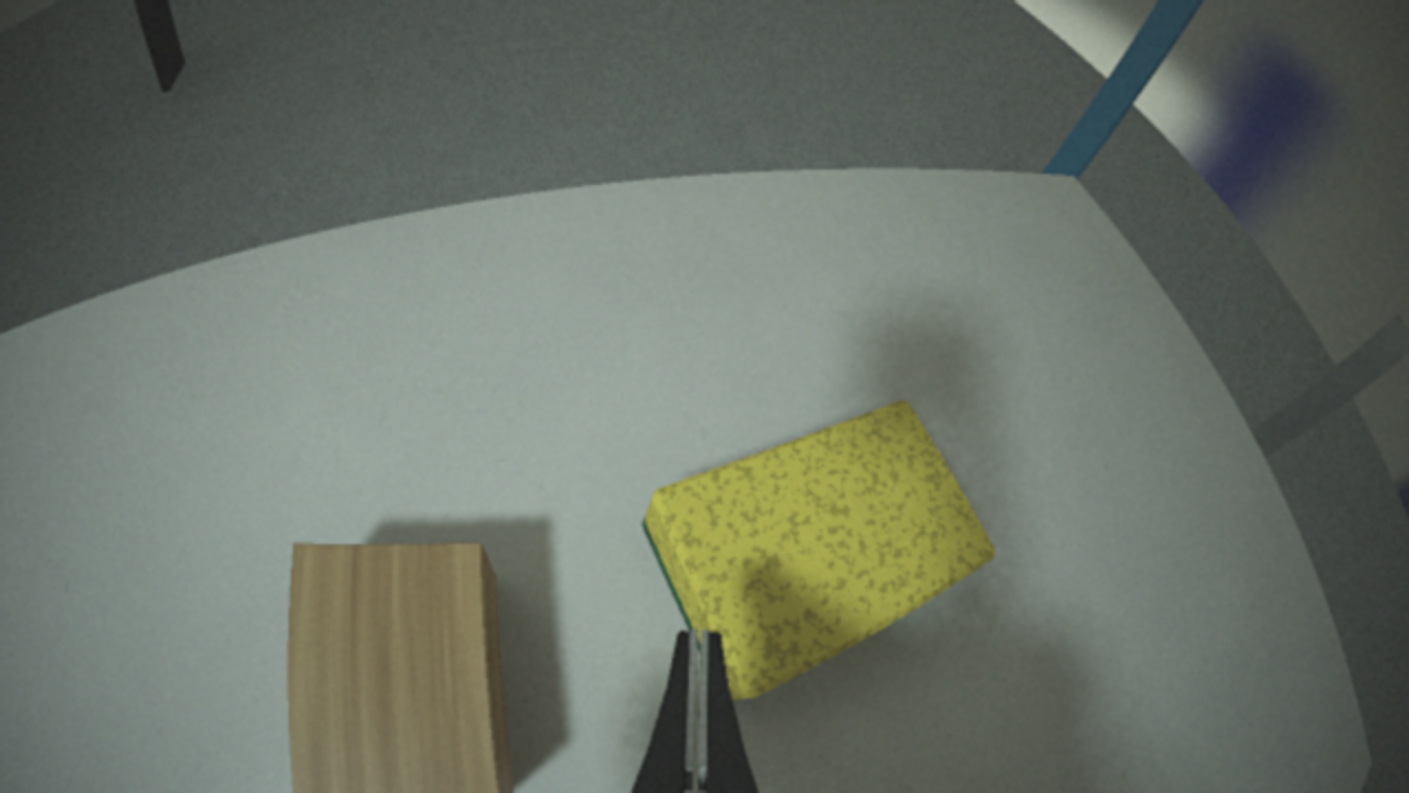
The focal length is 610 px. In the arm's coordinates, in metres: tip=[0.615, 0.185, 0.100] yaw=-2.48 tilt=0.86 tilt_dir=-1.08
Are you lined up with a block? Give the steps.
Block: pixel (395, 670)
Spot straight below the gripper: (650, 672)
Offset right in the picture ≈ -0.066 m
Offset up in the picture ≈ -0.012 m
Picture right, in the arm's axes = (cos(yaw), sin(yaw)) = (cos(-2.48), sin(-2.48)) = (-0.789, -0.614)
Picture up, in the arm's axes = (-sin(yaw), cos(yaw)) = (0.614, -0.789)
Move = offset right · picture right + offset up · picture up = -0.066 · (-0.789, -0.614) + (-0.012) · (0.614, -0.789) = (0.045, 0.050) m
New position = tip + move = (0.615, 0.185) + (0.045, 0.050) = (0.660, 0.235) m
Length of the move = √(0.045² + 0.050²) = 0.067 m
Lined up (within 0.02 m)? 0.067 ≥ 0.02, so no
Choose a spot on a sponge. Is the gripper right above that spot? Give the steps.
Sponge: pixel (813, 542)
Spot straight below the gripper: (650, 672)
Offset right in the picture ≈ 0.041 m
Offset up in the picture ≈ 0.036 m
Picture right, in the arm's axes = (cos(yaw), sin(yaw)) = (cos(-2.48), sin(-2.48)) = (-0.789, -0.614)
Picture up, in the arm's axes = (-sin(yaw), cos(yaw)) = (0.614, -0.789)
Move = offset right · picture right + offset up · picture up = 0.041 · (-0.789, -0.614) + 0.036 · (0.614, -0.789) = (-0.010, -0.054) m
New position = tip + move = (0.615, 0.185) + (-0.010, -0.054) = (0.605, 0.131) m
Length of the move = √((-0.010)² + (-0.054)²) = 0.055 m
Lined up (within 0.02 m)? 0.055 ≥ 0.02, so no
